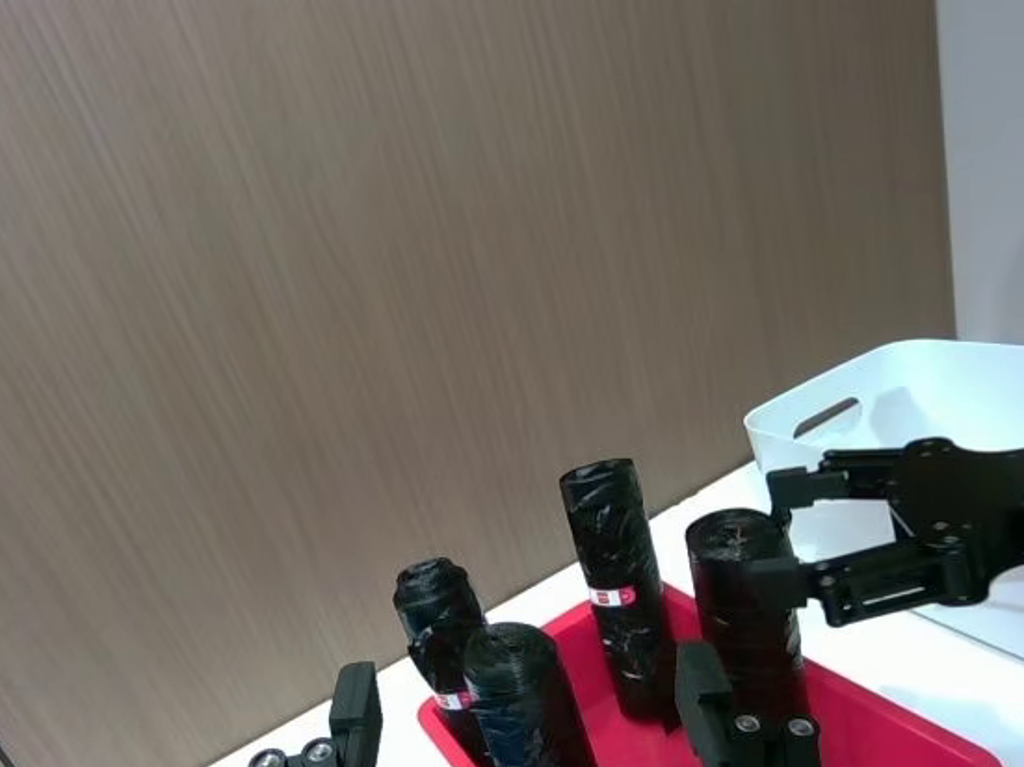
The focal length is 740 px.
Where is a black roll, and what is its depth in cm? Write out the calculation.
Location: (525, 706)
Edges: (488, 747), (579, 715)
Size in pixels = √((579 − 488)² + (747 − 715)²) = 96 px
True size ≈ 4.0 cm
Depth = focal length × true size ÷ size in pixels = 740 × 4.0 ÷ 96 = 30.8 cm
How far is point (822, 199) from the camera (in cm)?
71.1
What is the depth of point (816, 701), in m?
0.365
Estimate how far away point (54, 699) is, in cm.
48.4
